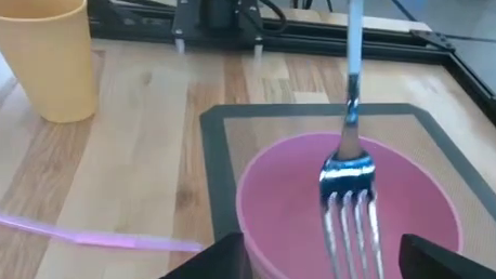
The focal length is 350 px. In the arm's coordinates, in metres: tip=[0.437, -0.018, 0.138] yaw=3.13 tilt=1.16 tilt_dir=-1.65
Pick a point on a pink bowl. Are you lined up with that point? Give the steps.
Pink bowl: at (289, 208)
Spot straight below the gripper: below the image
Error right in the image ≈ 0.006 m
Error up in the image ≈ 0.122 m
Image right, in the arm's axes = (cos(yaw), sin(yaw)) = (cos(3.13), sin(3.13)) = (-1.000, 0.012)
Image up, in the arm's axes = (-sin(yaw), cos(yaw)) = (-0.012, -1.000)
Move = error right · image right + error up · image up = 0.006 · (-1.000, 0.012) + 0.122 · (-0.012, -1.000) = (-0.007, -0.122) m
New position = tip + move = (0.437, -0.018) + (-0.007, -0.122) = (0.430, -0.140) m
Length of the move = √((-0.007)² + (-0.122)²) = 0.122 m
Lined up (within 0.02 m)? 0.122 ≥ 0.02, so no
